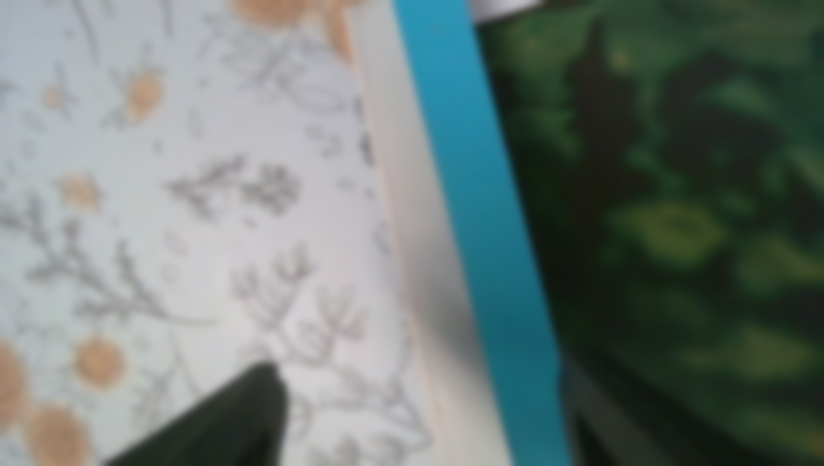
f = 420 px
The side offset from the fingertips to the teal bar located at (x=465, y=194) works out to 0.01 m right.
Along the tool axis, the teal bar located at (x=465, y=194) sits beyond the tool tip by 0.04 m.
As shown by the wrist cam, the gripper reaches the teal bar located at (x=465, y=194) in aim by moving up.
